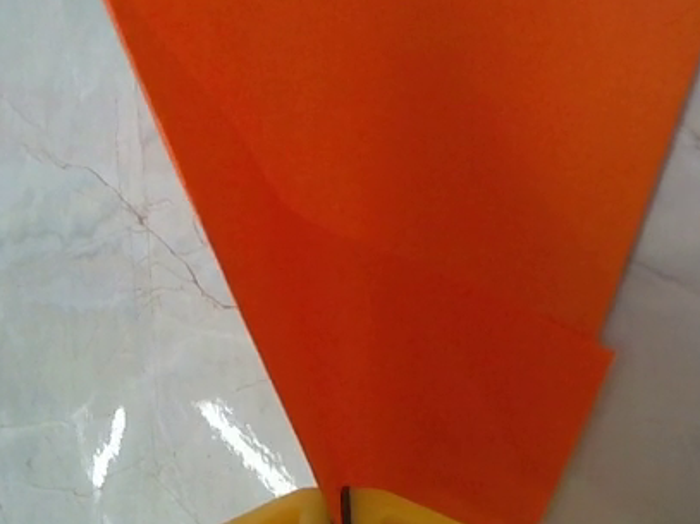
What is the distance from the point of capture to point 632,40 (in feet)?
0.280

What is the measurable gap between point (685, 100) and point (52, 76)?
0.151 metres

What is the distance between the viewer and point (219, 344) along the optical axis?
141 mm

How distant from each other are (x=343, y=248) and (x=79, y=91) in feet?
0.301

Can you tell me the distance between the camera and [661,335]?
0.087 meters

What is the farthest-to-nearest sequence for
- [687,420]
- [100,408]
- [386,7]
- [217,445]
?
[100,408]
[217,445]
[386,7]
[687,420]

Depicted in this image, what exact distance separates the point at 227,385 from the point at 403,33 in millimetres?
78

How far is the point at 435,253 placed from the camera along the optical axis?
0.345 feet

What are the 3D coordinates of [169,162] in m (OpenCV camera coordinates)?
(-0.039, -0.022, 0.146)

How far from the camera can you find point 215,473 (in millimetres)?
146

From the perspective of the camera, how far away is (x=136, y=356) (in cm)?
16.0

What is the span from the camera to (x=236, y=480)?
14.1cm

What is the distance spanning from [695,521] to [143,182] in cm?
12.4

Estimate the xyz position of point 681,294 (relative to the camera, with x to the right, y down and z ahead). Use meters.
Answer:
(0.041, 0.004, 0.085)

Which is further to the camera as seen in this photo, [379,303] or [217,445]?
[217,445]

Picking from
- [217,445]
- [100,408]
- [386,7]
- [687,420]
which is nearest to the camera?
[687,420]

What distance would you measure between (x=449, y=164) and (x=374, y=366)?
3.6 centimetres

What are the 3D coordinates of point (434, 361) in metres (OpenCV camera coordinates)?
(0.013, 0.016, 0.107)

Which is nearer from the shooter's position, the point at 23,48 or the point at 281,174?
the point at 281,174

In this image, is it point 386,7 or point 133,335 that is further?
point 133,335

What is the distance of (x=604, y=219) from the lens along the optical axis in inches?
3.53

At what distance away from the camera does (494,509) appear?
0.340 ft

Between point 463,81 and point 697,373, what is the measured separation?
1.99 inches
